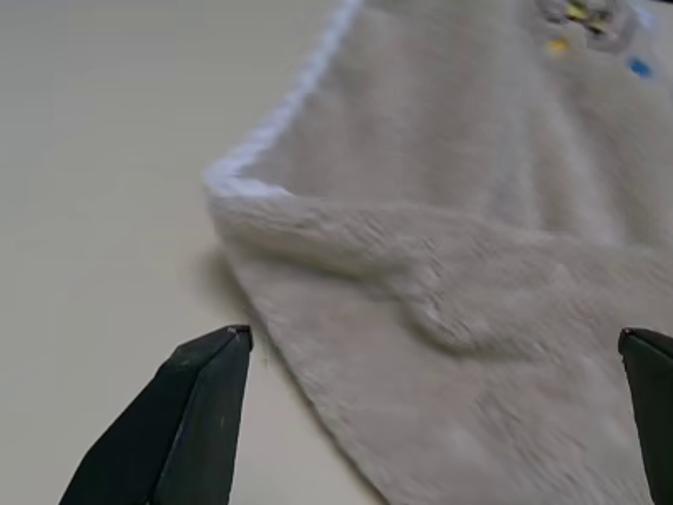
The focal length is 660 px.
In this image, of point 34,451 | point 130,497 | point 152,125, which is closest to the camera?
point 130,497

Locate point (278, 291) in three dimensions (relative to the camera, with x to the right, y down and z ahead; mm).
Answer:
(-24, 16, 273)

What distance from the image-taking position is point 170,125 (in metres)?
0.498

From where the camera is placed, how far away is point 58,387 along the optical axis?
11.11 inches

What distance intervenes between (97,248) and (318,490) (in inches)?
8.27

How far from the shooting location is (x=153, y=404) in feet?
0.284

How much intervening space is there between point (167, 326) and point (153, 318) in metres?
0.011

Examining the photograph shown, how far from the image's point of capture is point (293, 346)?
0.857ft

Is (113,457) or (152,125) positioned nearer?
(113,457)

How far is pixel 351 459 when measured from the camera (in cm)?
23.3

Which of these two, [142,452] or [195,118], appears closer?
[142,452]

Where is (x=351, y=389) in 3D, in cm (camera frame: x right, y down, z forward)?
(0.6, 5.2, 24.5)

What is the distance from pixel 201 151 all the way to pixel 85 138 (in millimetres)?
95

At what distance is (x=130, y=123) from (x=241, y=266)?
0.899 feet

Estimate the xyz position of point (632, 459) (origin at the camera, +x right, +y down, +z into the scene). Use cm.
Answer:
(9.8, 6.9, 20.7)

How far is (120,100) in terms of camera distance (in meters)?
0.544

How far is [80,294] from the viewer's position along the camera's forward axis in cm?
33.5

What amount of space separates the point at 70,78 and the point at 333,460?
1.570 feet

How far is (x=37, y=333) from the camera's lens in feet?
1.026

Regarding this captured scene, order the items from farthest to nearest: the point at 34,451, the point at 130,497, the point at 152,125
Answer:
1. the point at 152,125
2. the point at 34,451
3. the point at 130,497

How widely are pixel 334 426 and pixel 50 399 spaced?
0.126 metres

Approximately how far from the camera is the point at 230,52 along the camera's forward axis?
0.627 meters
